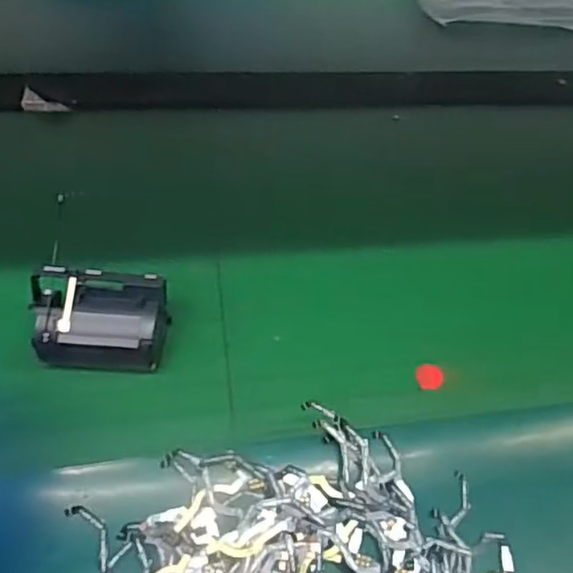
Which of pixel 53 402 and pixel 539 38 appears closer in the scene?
pixel 53 402

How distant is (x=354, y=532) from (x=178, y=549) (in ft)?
0.27

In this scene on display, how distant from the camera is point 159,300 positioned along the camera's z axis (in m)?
0.35

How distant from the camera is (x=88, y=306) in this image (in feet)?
1.11

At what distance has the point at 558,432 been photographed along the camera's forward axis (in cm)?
34.2

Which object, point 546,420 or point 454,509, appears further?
point 546,420

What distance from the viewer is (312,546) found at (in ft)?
0.97

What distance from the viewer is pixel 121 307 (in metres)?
0.34

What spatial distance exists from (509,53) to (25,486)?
0.70 metres

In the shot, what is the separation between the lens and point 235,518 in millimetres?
303

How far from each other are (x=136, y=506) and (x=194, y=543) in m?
0.03

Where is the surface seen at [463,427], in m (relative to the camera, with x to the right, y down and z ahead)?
(0.100, 0.079, 0.343)

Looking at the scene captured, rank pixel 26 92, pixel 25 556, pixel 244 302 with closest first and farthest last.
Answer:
pixel 25 556 < pixel 244 302 < pixel 26 92

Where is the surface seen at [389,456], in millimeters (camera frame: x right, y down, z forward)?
(55, 89, 325)

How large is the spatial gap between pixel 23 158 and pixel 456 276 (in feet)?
1.16

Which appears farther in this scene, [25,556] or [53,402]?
[53,402]

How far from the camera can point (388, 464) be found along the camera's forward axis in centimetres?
32.2

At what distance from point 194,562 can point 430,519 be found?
11.7 centimetres

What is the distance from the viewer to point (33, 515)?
0.988 feet

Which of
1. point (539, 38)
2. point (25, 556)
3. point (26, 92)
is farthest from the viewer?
point (539, 38)

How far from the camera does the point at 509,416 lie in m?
0.35

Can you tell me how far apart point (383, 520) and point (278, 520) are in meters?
0.05

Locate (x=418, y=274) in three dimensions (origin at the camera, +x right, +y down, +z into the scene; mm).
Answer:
(104, -10, 476)
